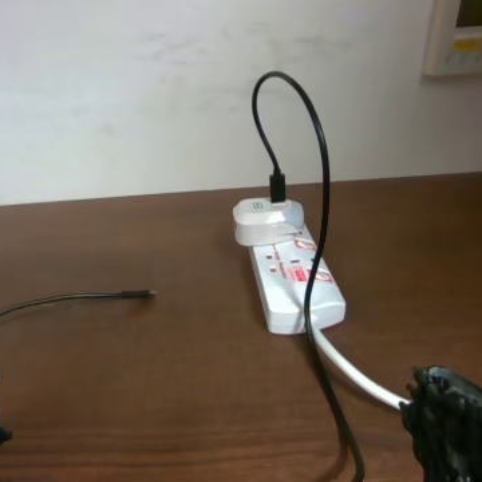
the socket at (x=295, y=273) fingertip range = 30.2 centimetres
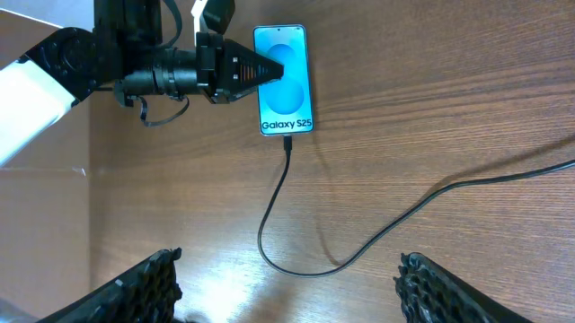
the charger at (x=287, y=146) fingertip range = 31.4 centimetres
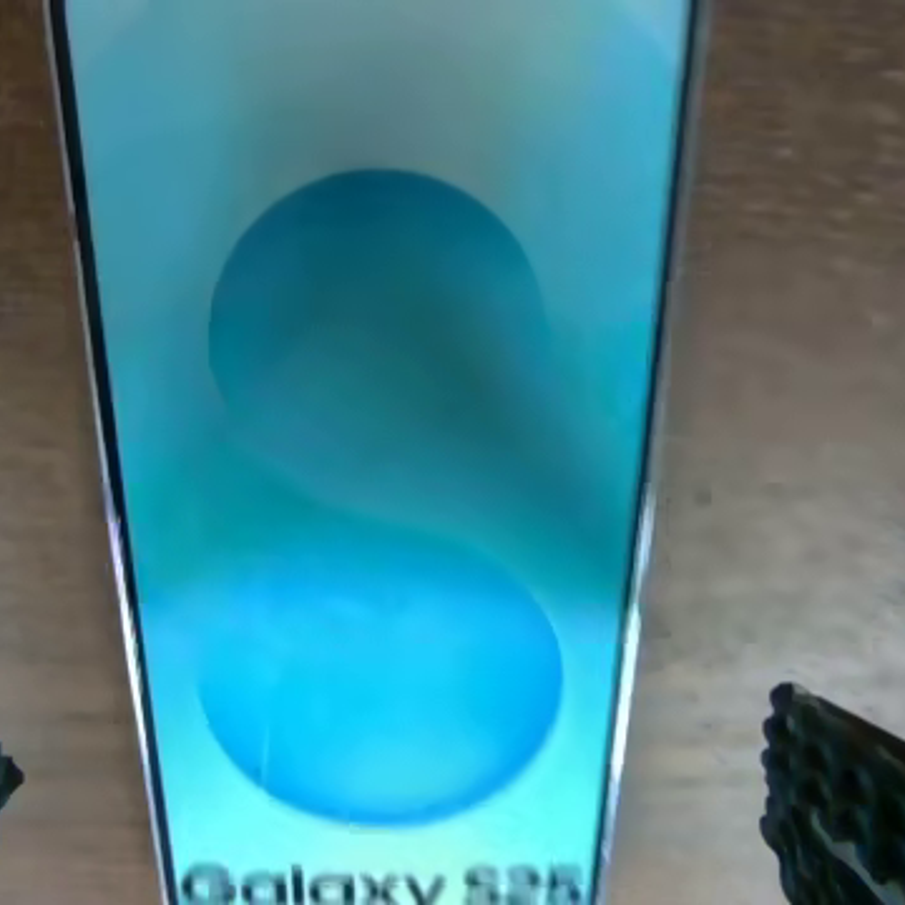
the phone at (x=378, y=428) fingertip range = 3.8 centimetres
